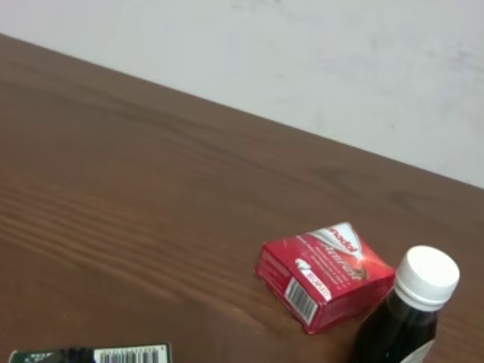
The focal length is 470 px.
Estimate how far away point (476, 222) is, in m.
0.544
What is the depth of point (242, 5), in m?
0.583
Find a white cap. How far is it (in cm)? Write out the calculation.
Position in the image: (429, 272)
Edges: (411, 305), (441, 251)
Size in the image = sqrt((441 - 411)**2 + (305 - 251)**2) = 62 px
Real size ~ 3.3 cm
Distance = focal length * real size / size in the image = 470 * 3.3 / 62 = 25.0 cm
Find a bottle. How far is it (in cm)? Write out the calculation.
Position in the image: (397, 331)
Edges: (367, 318), (426, 352)
Size in the image = sqrt((426 - 367)**2 + (352 - 318)**2) = 68 px
Real size ~ 3.8 cm
Distance = focal length * real size / size in the image = 470 * 3.8 / 68 = 26.3 cm
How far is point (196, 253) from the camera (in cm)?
37.5
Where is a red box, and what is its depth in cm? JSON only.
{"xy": [329, 278], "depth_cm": 33.1}
